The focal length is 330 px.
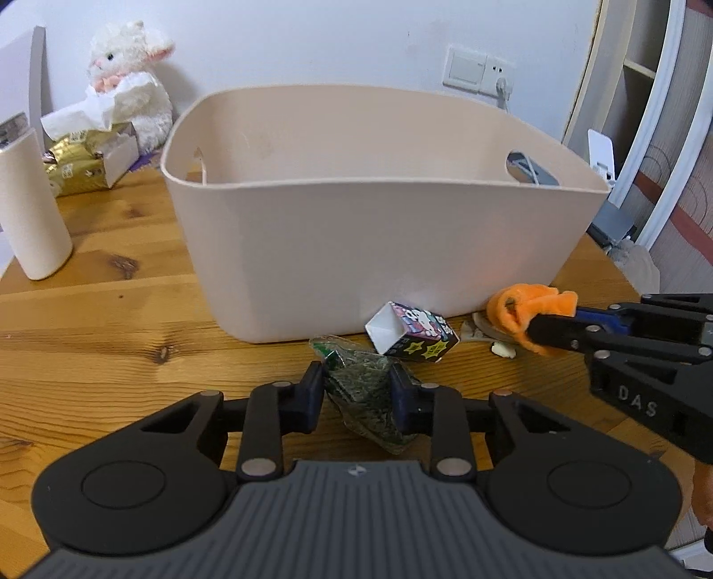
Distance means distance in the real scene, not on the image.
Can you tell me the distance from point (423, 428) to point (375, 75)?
62.4 centimetres

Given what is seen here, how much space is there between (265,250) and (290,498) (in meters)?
0.107

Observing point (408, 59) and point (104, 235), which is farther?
point (408, 59)

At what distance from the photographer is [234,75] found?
18.43 inches

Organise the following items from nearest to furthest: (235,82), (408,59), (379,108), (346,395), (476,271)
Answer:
(346,395), (476,271), (379,108), (235,82), (408,59)

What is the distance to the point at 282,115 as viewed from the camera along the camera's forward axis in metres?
0.270

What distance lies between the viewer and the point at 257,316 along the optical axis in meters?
0.175

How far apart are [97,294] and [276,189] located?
0.711 ft

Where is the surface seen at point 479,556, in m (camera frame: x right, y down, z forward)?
(0.019, 0.040, 0.036)

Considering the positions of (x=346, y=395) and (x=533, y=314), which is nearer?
(x=346, y=395)

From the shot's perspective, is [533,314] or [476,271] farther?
[476,271]

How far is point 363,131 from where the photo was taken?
0.305m

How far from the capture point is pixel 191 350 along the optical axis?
7.75 inches

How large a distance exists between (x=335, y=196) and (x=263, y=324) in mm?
91

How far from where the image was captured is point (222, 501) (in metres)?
0.048

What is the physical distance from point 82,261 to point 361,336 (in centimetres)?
27.6

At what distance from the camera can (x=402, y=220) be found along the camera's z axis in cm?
14.2

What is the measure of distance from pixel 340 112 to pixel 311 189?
0.702 feet

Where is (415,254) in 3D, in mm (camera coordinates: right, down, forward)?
(28, -18, 162)

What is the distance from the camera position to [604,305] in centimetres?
27.9

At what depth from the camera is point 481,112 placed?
306mm

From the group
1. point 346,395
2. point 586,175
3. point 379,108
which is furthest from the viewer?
point 379,108

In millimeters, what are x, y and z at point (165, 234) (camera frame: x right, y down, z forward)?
(-183, -55, 276)
